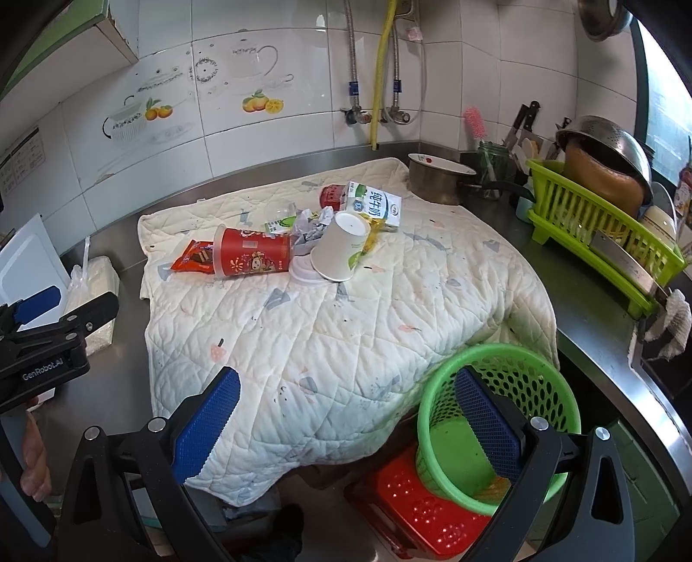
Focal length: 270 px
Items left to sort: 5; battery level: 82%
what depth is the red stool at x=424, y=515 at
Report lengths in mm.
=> Maybe 375 millimeters.
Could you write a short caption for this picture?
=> Gripper arms reach toward a small pile of cups and wrappers on a quilted cloth in a tiled kitchen.
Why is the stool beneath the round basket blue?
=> The stool beneath the round basket is actually red, not blue.
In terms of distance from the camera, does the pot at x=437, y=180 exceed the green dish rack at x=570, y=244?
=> yes
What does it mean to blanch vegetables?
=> Boiling them briefly, then cooling them in ice water.
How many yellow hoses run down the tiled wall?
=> There is one yellow hose running down the wall.
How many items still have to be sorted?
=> There are 5 items left to sort.
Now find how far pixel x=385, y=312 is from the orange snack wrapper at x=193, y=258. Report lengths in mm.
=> Looks like 347 millimeters.
